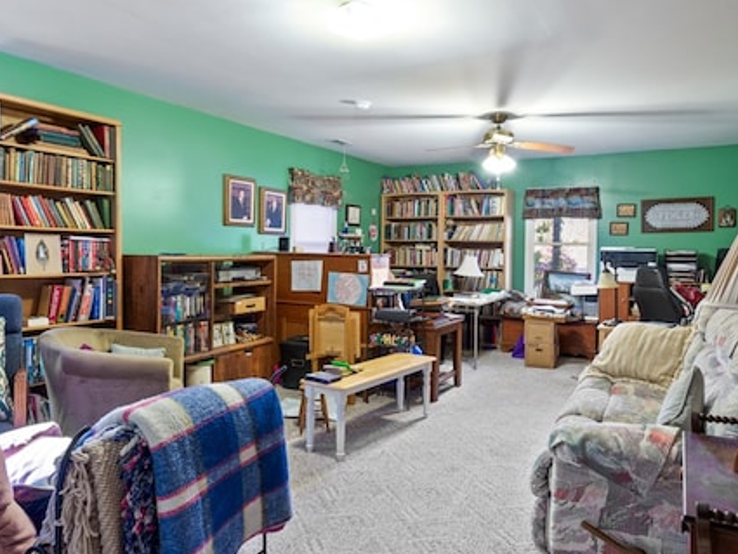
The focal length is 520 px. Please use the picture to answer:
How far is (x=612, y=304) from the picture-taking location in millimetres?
5403

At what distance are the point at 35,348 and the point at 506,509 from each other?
2869mm

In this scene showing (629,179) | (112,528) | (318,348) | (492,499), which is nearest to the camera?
(112,528)

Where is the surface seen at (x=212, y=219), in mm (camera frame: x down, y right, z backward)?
(-508, -1378, -4811)

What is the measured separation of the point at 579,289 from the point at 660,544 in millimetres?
4369

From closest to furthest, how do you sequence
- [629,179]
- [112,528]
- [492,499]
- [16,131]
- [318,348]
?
[112,528], [492,499], [16,131], [318,348], [629,179]

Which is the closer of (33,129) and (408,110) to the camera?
(33,129)

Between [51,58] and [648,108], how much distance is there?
4.30m

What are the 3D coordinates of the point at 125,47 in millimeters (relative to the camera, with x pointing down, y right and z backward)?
(-1342, -1412, -3215)

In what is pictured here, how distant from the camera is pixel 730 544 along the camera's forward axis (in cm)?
104

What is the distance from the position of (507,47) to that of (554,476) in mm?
2314

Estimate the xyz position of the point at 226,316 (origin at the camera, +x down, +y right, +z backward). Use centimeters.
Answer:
(35, -124, -472)

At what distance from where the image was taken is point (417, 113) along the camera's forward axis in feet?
14.8

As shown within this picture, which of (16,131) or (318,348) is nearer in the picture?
(16,131)

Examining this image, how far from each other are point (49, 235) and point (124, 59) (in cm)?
119

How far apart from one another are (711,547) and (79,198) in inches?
155

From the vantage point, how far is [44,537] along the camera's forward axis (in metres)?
1.15

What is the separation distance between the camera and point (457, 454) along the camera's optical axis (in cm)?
316

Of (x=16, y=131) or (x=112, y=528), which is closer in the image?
(x=112, y=528)

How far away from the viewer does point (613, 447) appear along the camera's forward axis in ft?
5.96

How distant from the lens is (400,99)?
4102 mm

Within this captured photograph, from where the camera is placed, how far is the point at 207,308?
4.41 meters

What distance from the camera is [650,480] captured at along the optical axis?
1768 millimetres
